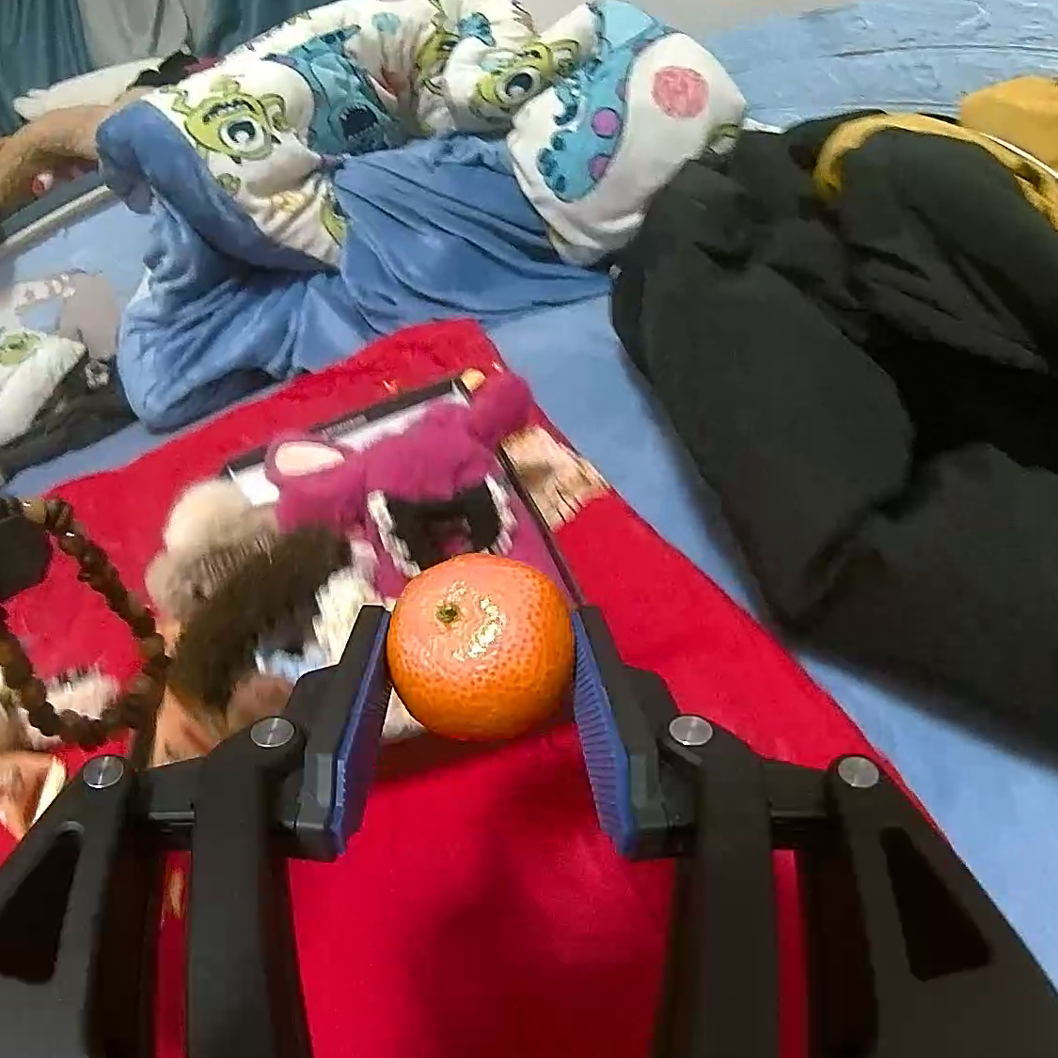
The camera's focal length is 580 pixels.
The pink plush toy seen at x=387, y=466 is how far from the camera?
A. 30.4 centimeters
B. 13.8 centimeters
A
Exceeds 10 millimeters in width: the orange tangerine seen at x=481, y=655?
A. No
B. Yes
B
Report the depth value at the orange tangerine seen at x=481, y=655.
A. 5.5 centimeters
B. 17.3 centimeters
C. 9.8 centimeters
C
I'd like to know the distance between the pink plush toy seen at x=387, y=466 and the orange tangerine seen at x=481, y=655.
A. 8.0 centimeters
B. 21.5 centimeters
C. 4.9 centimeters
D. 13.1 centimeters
B
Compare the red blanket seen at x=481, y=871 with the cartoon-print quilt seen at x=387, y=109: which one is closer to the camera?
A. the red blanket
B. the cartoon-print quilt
A
